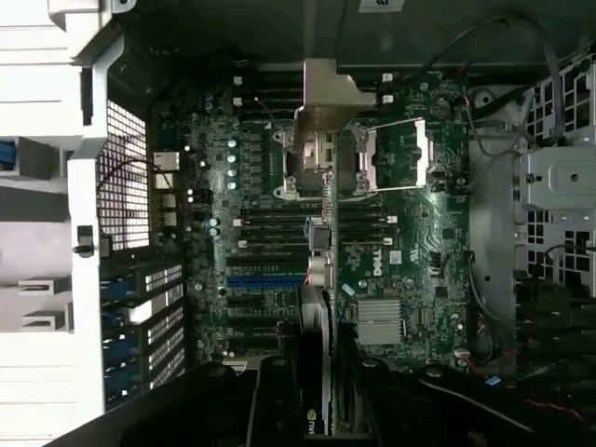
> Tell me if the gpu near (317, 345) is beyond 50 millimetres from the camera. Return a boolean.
True
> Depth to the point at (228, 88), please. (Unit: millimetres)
~363 millimetres
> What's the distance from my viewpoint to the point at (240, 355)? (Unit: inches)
~14.5 inches
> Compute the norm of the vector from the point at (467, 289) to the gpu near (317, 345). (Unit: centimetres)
~28.0 centimetres
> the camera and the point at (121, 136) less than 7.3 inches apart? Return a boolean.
False
